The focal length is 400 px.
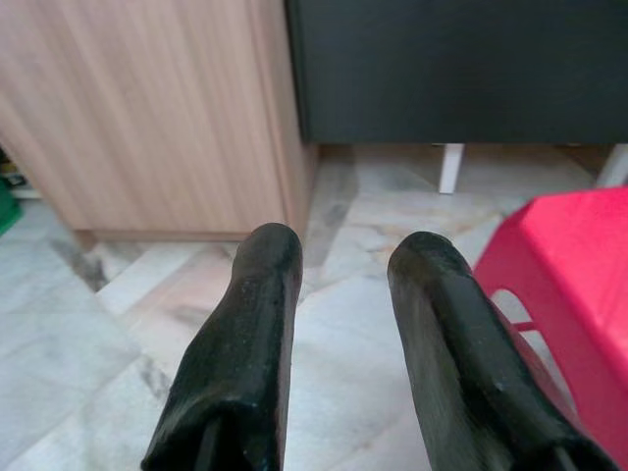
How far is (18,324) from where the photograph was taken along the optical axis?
0.894 m

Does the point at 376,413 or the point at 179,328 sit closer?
the point at 376,413

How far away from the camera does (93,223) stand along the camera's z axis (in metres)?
0.947

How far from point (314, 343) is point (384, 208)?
44.1 cm

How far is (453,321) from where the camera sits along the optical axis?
0.218 ft

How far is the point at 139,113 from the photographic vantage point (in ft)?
2.340

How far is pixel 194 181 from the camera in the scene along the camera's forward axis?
2.674ft

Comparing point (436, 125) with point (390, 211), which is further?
point (390, 211)

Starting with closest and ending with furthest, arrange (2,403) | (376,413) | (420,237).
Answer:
(420,237) < (376,413) < (2,403)

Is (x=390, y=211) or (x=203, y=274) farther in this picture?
(x=390, y=211)

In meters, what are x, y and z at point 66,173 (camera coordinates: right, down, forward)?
(-0.535, -0.133, 0.841)

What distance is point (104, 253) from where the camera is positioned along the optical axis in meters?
1.026

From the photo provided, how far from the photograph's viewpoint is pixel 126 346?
0.828m

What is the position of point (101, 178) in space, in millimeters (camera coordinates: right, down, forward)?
(-457, -122, 838)

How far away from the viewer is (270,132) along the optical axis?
0.713m

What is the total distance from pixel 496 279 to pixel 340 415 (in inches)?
16.14

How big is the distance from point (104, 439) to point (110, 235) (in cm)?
49.4

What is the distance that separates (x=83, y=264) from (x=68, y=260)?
0.170 feet

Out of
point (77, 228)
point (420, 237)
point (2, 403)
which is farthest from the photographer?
point (77, 228)

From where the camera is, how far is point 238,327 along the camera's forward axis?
6.2 centimetres

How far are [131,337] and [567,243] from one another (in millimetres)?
818

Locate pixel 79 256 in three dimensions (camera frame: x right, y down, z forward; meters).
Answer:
(-0.618, 0.055, 1.029)

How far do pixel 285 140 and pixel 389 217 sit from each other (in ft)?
1.327
